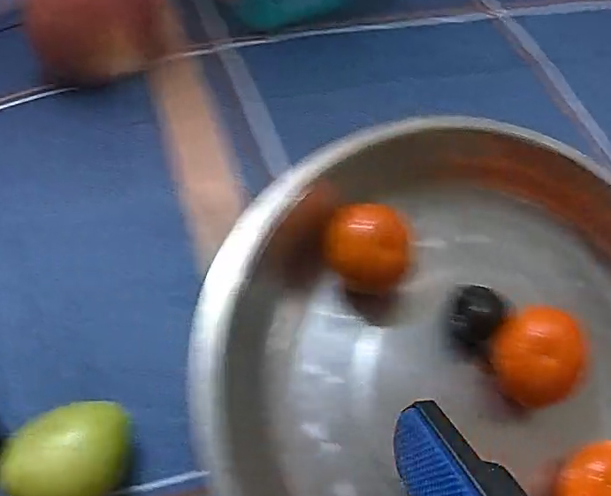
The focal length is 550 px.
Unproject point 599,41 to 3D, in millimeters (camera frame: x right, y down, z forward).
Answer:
(227, -148, 342)

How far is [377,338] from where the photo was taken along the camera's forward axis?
0.726ft

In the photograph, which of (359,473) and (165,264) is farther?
(165,264)

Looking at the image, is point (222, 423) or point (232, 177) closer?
point (222, 423)

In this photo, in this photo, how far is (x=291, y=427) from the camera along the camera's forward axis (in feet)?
0.652

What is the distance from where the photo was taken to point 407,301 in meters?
0.231

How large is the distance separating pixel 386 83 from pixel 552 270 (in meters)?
0.133

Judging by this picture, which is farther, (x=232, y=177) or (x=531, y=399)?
(x=232, y=177)

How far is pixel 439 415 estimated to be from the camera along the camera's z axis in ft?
0.348

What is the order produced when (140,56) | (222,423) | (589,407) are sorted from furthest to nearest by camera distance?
(140,56), (589,407), (222,423)

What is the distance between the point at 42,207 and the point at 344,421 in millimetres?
168

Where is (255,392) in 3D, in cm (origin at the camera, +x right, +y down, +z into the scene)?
(-1.7, 5.3, 19.4)

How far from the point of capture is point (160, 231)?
231 millimetres

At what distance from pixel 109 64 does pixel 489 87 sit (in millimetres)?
217

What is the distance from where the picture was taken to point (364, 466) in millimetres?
195

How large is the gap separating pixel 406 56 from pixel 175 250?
18.3 cm

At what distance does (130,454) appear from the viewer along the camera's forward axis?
0.614ft

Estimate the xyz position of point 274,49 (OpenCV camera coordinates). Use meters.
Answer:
(-0.014, -0.115, 0.300)

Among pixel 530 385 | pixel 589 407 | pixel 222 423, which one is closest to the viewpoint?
pixel 222 423

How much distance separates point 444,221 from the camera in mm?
248

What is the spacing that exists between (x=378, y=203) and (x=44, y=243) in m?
0.152

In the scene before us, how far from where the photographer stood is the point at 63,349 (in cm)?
20.3

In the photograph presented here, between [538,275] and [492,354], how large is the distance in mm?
49
